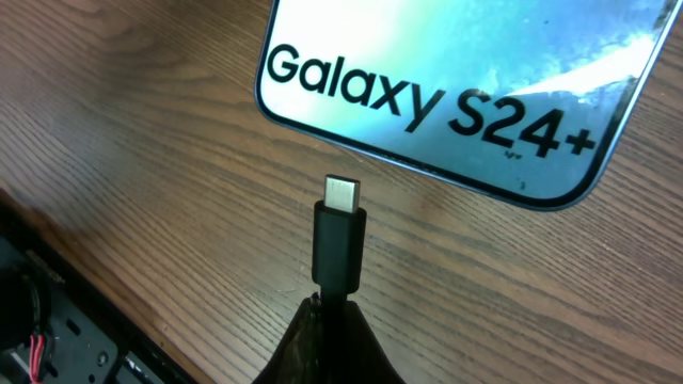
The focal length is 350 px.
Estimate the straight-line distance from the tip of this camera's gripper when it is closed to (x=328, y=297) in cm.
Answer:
1.1

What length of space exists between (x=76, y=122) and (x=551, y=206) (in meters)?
0.368

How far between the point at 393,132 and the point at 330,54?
22 mm

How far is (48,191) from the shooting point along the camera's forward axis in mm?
312

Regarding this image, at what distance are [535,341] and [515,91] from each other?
0.191 meters

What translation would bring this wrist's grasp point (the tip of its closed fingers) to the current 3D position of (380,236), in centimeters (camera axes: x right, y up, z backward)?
(2.7, 0.5, -13.0)

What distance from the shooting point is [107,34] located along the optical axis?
0.295m

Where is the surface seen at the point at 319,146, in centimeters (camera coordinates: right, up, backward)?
(-1.3, 3.0, -23.8)

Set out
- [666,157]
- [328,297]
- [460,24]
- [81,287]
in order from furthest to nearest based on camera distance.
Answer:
[81,287] > [666,157] > [328,297] > [460,24]

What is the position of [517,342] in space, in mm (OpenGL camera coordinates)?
(105, -89, -201)

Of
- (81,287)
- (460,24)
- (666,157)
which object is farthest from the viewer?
(81,287)

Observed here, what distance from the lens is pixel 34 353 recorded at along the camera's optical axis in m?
0.263

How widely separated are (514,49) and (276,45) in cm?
5.0

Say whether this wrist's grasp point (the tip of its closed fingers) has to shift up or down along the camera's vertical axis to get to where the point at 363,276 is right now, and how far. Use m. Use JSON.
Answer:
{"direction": "down", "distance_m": 0.022}

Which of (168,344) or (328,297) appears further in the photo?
(168,344)

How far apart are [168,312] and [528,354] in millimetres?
256

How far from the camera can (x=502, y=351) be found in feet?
0.667

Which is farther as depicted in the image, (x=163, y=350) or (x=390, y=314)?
(x=163, y=350)

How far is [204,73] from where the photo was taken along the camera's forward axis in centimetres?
26.5

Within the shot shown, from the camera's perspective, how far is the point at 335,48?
75 millimetres

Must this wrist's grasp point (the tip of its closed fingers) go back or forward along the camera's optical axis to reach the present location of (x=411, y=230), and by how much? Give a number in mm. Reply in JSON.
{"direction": "forward", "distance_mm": 124}

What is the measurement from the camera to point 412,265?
0.717 feet

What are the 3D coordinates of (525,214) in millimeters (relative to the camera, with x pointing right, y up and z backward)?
(109, -14, -201)

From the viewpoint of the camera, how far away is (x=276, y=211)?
0.807 feet

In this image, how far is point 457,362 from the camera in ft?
0.689

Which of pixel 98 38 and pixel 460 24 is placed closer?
pixel 460 24

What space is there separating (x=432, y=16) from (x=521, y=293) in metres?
0.187
